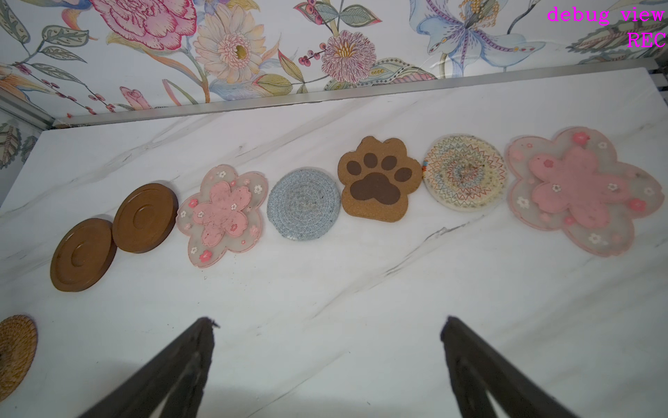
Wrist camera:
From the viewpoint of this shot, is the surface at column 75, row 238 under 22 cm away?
Nope.
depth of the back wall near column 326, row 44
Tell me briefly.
It's 37.3 cm away.
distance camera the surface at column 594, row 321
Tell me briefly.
Roughly 23.7 cm.
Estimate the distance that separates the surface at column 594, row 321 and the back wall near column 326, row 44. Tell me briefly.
Around 46.3 cm, point to point.
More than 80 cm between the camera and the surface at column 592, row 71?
Nope.
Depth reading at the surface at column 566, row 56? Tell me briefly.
About 35.7 cm from the camera.
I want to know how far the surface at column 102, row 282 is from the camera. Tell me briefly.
Roughly 36.0 cm from the viewpoint.
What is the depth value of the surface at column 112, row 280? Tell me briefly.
Approximately 35.8 cm.
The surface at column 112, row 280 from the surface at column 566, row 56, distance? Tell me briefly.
Roughly 76.9 cm in a straight line.
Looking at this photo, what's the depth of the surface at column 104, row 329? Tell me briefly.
It's roughly 33.2 cm from the lens.
